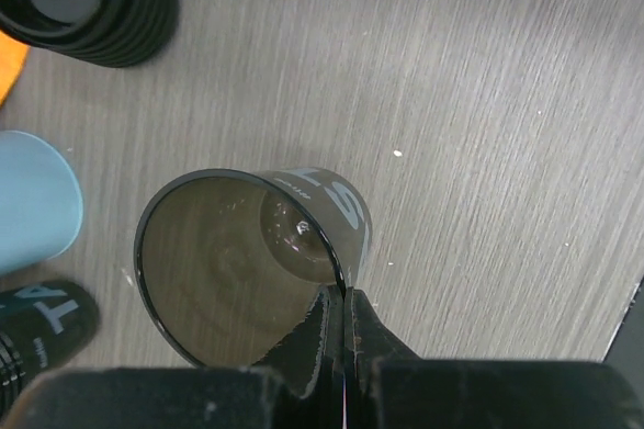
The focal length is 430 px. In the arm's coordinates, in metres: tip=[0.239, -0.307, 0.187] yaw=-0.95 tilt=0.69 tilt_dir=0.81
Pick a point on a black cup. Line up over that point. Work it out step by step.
Black cup: at (237, 248)
Spot straight below the gripper: (357, 265)
Error right in the picture ≈ -0.063 m
Error up in the picture ≈ 0.001 m
Picture right, in the arm's axes = (cos(yaw), sin(yaw)) = (cos(-0.95), sin(-0.95)) = (0.582, -0.813)
Picture up, in the arm's axes = (-sin(yaw), cos(yaw)) = (0.813, 0.582)
Move = error right × picture right + error up × picture up = -0.063 × (0.582, -0.813) + 0.001 × (0.813, 0.582) = (-0.036, 0.052) m
New position = tip + move = (0.239, -0.307) + (-0.036, 0.052) = (0.203, -0.255) m
Length of the move = √((-0.036)² + 0.052²) = 0.063 m
Lined up before moving (within 0.02 m)? 0.063 ≥ 0.02, so no
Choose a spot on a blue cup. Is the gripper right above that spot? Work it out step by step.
Blue cup: at (40, 190)
Spot straight below the gripper: (357, 265)
Error right in the picture ≈ -0.240 m
Error up in the picture ≈ 0.022 m
Picture right, in the arm's axes = (cos(yaw), sin(yaw)) = (cos(-0.95), sin(-0.95)) = (0.582, -0.813)
Picture up, in the arm's axes = (-sin(yaw), cos(yaw)) = (0.813, 0.582)
Move = error right × picture right + error up × picture up = -0.240 × (0.582, -0.813) + 0.022 × (0.813, 0.582) = (-0.122, 0.208) m
New position = tip + move = (0.239, -0.307) + (-0.122, 0.208) = (0.117, -0.099) m
Length of the move = √((-0.122)² + 0.208²) = 0.241 m
Lined up (within 0.02 m)? 0.241 ≥ 0.02, so no
